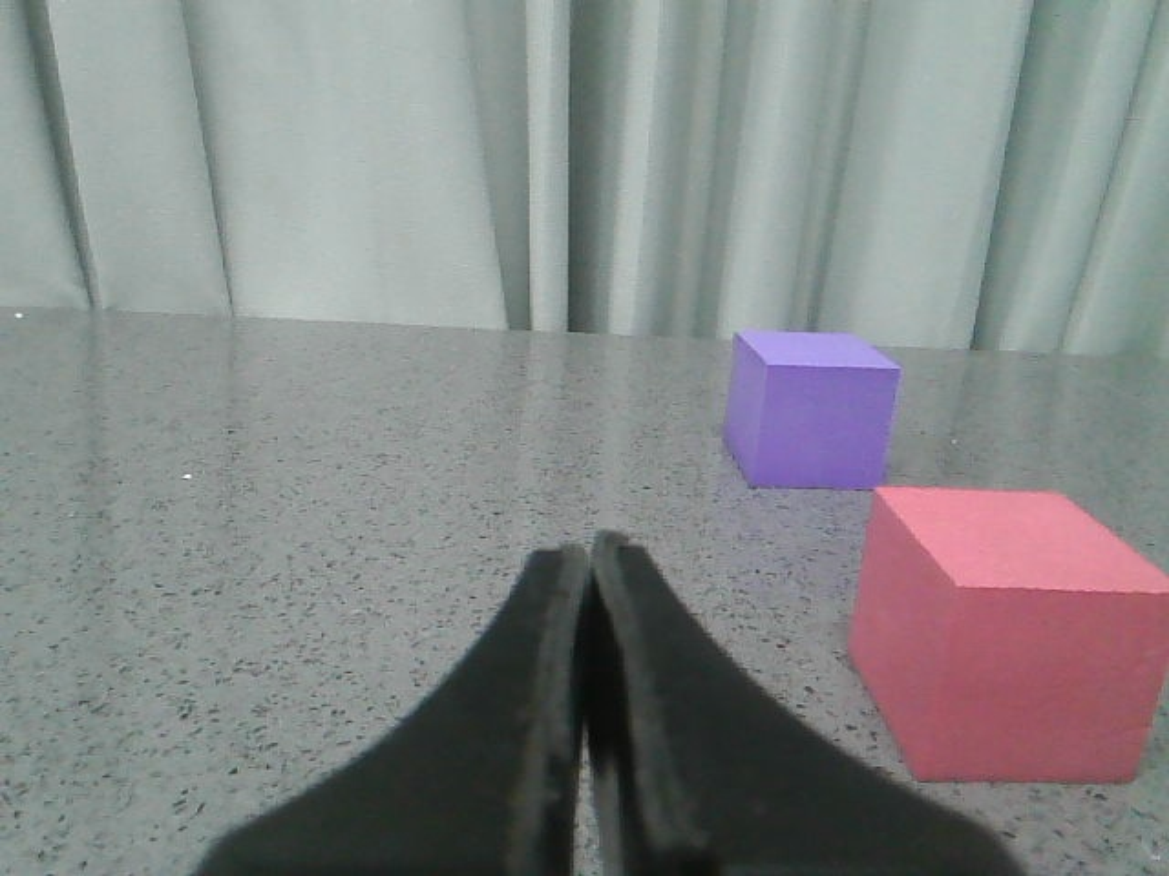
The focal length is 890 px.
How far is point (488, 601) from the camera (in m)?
0.308
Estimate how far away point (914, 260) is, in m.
0.670
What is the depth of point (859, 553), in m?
0.357
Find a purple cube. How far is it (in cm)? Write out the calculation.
Location: (813, 396)
Edge pixels: (728, 404), (891, 416)
Span in pixels = sqrt((891 - 728)^2 + (416 - 404)^2) = 163 px
True span: about 8.0 cm
Depth = focal length * true span / span in pixels = 890 * 8.0 / 163 = 43.7 cm
